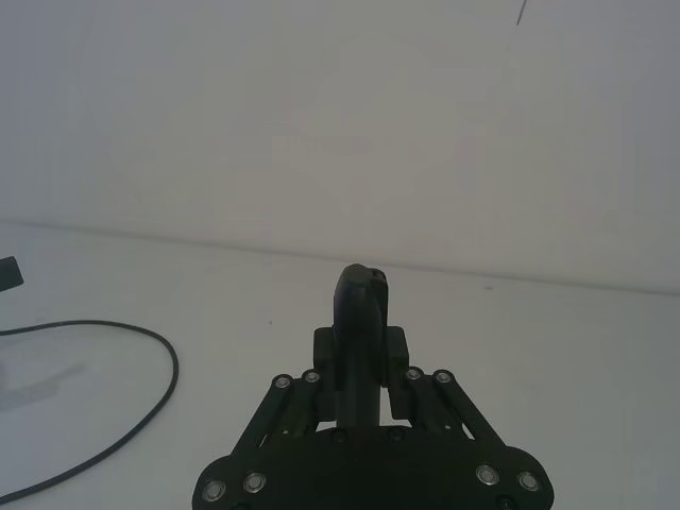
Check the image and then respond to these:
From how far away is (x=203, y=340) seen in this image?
0.381 meters

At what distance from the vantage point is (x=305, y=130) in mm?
501

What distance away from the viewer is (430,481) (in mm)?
96

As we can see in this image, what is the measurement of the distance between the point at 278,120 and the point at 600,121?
0.360m

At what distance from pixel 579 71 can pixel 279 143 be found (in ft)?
1.108

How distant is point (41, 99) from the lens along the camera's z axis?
1.762ft

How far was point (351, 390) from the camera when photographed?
5.92 inches

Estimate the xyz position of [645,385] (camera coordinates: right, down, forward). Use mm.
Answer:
(262, 113, 357)

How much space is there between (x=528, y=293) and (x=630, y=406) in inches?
6.47

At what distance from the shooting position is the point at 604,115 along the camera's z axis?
44.2cm

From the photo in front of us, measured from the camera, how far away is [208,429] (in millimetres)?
292

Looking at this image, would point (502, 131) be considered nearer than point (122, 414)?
No

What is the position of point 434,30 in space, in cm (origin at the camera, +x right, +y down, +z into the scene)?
(9.5, -23.3, 43.0)

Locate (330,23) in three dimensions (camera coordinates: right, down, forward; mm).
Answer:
(-12, -247, 443)

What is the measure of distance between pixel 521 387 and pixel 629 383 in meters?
0.100

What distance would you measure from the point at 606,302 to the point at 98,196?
0.676 metres

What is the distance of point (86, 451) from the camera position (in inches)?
10.83

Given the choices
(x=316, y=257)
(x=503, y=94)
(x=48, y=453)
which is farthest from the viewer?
(x=316, y=257)

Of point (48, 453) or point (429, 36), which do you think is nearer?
point (48, 453)

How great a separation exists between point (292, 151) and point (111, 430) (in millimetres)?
353

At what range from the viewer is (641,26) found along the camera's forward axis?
0.400 m

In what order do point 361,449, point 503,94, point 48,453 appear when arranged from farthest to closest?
point 503,94
point 48,453
point 361,449

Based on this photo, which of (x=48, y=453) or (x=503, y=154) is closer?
(x=48, y=453)
